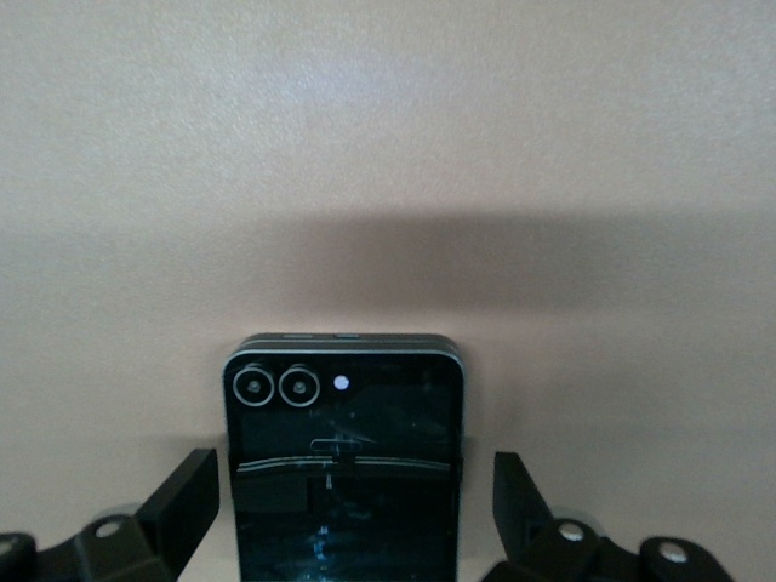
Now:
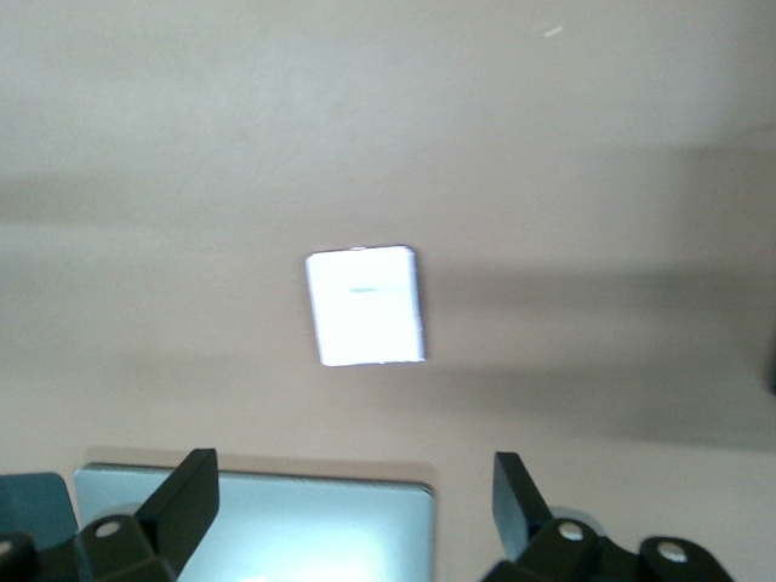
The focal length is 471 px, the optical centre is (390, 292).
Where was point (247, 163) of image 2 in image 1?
[78, 188]
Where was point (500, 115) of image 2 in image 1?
[685, 56]
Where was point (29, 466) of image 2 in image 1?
out of view
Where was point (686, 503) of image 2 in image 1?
out of view
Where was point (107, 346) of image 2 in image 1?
out of view
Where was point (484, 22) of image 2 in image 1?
out of view
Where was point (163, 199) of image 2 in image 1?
out of view
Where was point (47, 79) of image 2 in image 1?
out of view
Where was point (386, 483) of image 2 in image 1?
out of view
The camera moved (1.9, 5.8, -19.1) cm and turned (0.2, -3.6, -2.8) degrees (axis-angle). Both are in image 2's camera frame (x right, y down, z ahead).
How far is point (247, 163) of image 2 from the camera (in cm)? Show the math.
In image 1: (78, 188)
Lens distortion: small
With the camera's turn undone = (78, 188) rotated by (-0.2, 3.6, 2.8) degrees = (124, 180)
Disparity in x = 124 − 247 = -123 px
Pixels from centre = 124 − 390 = -266 px
Depth = (focal length × move right − pixels from centre × move ahead) / disparity = (471 × 1.9 − (-266) × (-19.1)) / (-123) = (894.9 − 5080.6) / (-123) = -4185.7 / (-123) = 34.0 cm
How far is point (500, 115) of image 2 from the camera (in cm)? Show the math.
In image 1: (685, 56)
Lens distortion: small
With the camera's turn undone = (685, 56) rotated by (-0.2, 3.6, 2.8) degrees = (739, 64)
Disparity in x = 739 − 500 = 239 px
Pixels from centre = 739 − 390 = 349 px
Depth = (focal length × move right − pixels from centre × move ahead) / disparity = (471 × 1.9 − 349 × (-19.1)) / 239 = (894.9 − (-6665.9)) / 239 = 7560.8 / 239 = 31.6 cm
